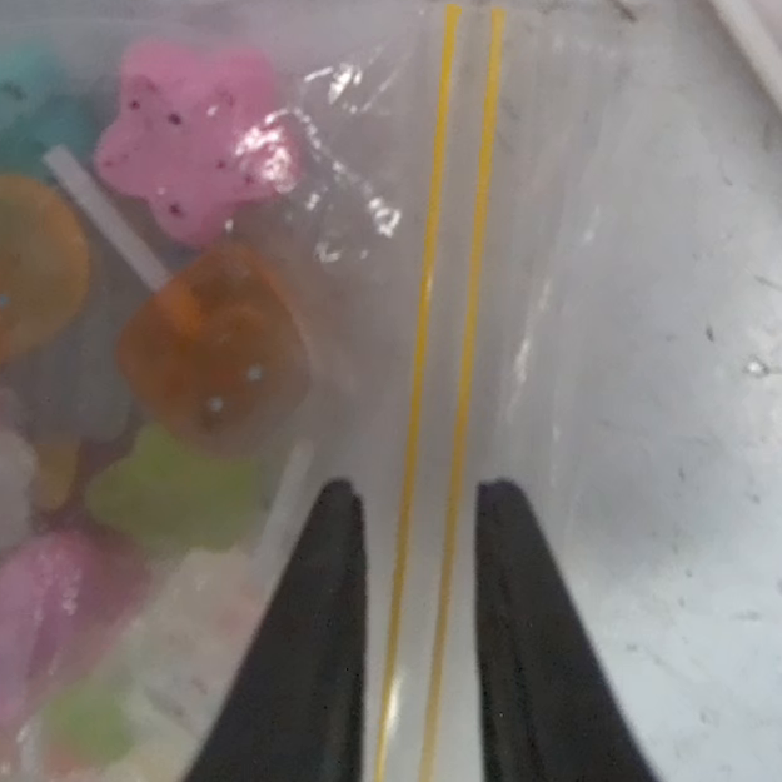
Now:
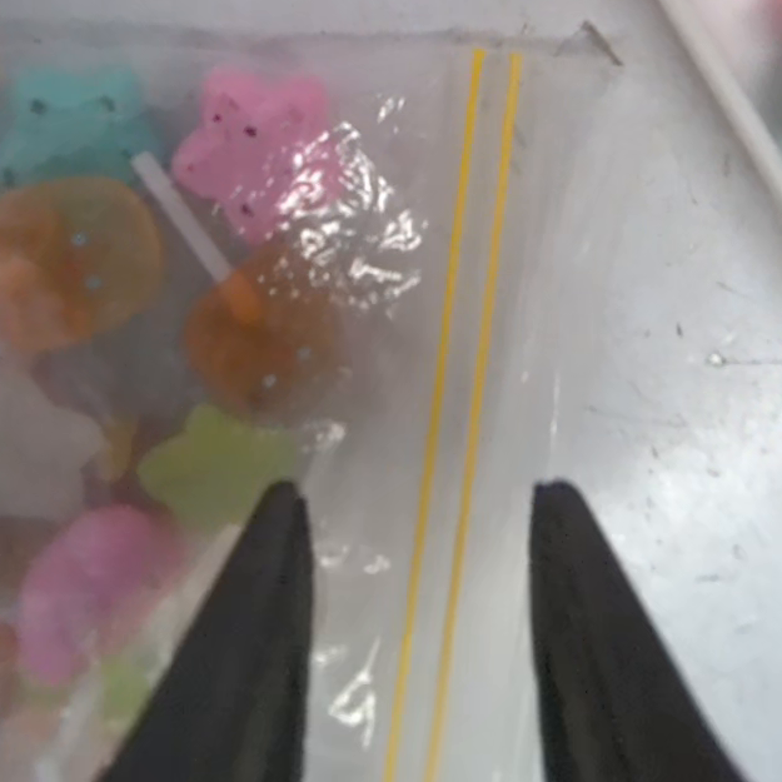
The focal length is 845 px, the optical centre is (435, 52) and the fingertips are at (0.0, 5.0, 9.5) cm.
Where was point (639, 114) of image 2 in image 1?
[656, 78]
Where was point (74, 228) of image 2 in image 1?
out of view
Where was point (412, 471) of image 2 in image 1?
[391, 492]
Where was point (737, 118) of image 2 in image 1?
[774, 82]
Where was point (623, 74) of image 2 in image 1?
[635, 29]
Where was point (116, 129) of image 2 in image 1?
[27, 120]
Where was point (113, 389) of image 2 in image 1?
[43, 413]
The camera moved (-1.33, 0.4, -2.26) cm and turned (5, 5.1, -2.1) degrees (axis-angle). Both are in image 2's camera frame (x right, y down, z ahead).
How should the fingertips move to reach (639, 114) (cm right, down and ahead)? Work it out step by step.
Same point in image 1: (656, 78)
Lens distortion: small
With the camera's turn undone = (656, 78) rotated by (-5, -5.1, 2.1) degrees = (576, 158)
Disparity in x = 576 − 639 = -63 px
Pixels from centre = 576 − 435 = 141 px
Depth = (focal length × move right − pixels from centre × move ahead) ÷ disparity = (845 × (-1.33) − 141 × (-2.26)) ÷ (-63) = (-1123.85 − (-318.66)) ÷ (-63) = -805.19 ÷ (-63) = 12.8 cm
Right of the camera = (x − centre x) × depth ÷ focal length = (639 − 435) × 12.8 ÷ 845 = 3.1 cm
Down from the camera = (y − centre y) × depth ÷ focal length = (114 − 52) × 12.8 ÷ 845 = 0.9 cm
From the fingertips = (right, down, depth) − fingertips = (3.1, 0.9, 12.8) − (0.0, 5.0, 9.5) = (3.1, -4.1, 3.3) cm
Would closing now pinch that exact spot? no
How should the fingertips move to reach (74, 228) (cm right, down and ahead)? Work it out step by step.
Same point in image 1: out of view, so can't triangulate
Estimated depth ≈ 11.5 cm
Right of the camera ≈ -4.9 cm
Down from the camera ≈ 2.2 cm
From the fingertips = (right, down, depth) − fingertips = (-4.9, 2.2, 11.5) − (0.0, 5.0, 9.5) = (-4.9, -2.8, 2.0) cm
Would closing now pinch that exact spot? no
